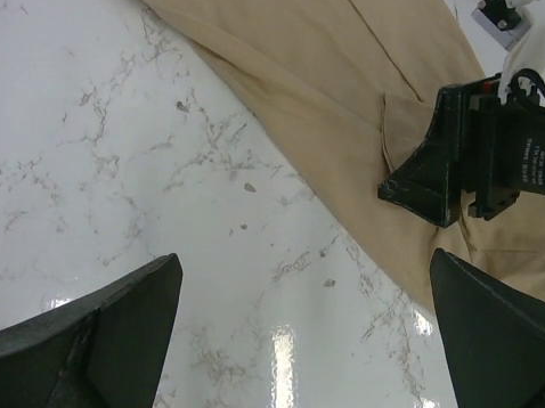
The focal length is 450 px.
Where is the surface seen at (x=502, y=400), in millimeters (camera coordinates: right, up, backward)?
(49, -42, -91)

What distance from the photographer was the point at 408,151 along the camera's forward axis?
419 millimetres

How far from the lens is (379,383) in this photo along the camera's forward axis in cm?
36.6

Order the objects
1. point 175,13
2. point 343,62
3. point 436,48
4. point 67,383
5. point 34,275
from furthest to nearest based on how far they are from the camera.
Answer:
point 436,48 > point 343,62 > point 175,13 > point 34,275 > point 67,383

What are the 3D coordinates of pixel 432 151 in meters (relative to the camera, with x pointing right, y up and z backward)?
(0.116, 0.038, -0.315)

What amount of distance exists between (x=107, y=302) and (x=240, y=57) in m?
0.314

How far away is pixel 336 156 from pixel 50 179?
9.05 inches

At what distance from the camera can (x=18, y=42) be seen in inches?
13.76

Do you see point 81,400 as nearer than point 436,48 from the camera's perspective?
Yes

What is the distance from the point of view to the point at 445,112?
28.9 cm

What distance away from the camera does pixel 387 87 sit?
0.440 metres

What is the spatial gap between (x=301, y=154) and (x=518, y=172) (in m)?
0.177

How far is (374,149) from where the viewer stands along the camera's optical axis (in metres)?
0.415

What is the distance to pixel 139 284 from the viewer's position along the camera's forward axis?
116 mm

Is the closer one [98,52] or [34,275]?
[34,275]

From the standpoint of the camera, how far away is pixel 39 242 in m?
0.321

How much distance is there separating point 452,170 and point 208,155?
191mm

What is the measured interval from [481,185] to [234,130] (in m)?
0.201

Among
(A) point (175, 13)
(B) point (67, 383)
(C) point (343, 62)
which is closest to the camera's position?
(B) point (67, 383)

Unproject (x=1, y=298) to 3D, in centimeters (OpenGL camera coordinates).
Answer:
(-17.8, -6.2, -30.7)

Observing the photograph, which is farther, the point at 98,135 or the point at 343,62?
the point at 343,62

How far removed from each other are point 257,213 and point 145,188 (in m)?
0.089

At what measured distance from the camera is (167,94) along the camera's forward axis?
1.225 ft
